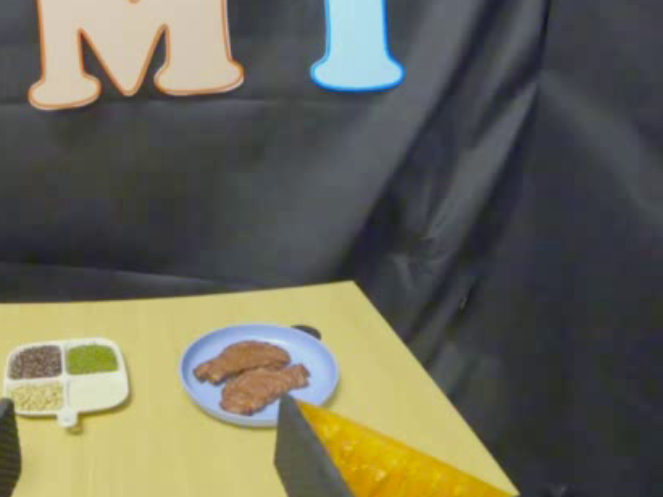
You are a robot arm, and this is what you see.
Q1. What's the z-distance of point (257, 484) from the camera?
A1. It's roughly 18.7 inches from the lens.

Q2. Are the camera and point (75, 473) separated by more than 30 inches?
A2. Nope

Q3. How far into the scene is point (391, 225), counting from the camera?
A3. The depth is 37.7 inches.

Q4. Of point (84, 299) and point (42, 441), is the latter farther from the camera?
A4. Nope

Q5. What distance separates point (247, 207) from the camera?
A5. I'd estimate 35.1 inches.

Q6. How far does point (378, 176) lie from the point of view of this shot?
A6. Roughly 35.3 inches from the viewpoint.

